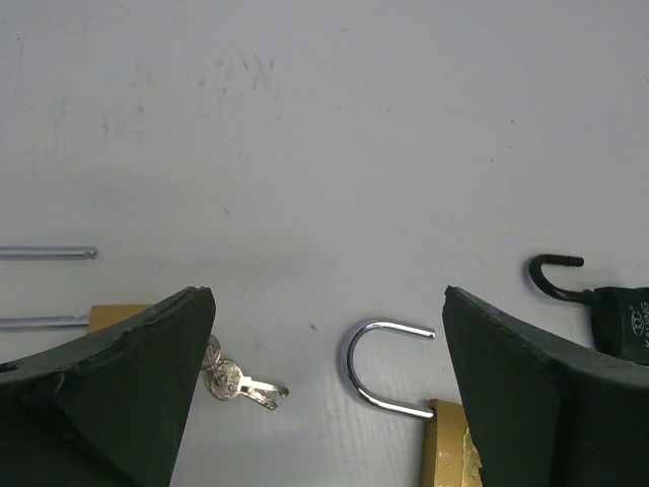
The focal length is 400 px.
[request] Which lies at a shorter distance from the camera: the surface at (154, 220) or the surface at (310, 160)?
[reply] surface at (154, 220)
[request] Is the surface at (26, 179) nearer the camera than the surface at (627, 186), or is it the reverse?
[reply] surface at (26, 179)
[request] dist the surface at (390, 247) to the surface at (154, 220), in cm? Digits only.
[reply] 15.4
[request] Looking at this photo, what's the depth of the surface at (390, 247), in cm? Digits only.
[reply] 27.7
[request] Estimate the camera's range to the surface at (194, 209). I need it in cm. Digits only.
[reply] 25.0
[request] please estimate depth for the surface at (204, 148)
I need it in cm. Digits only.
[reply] 26.7
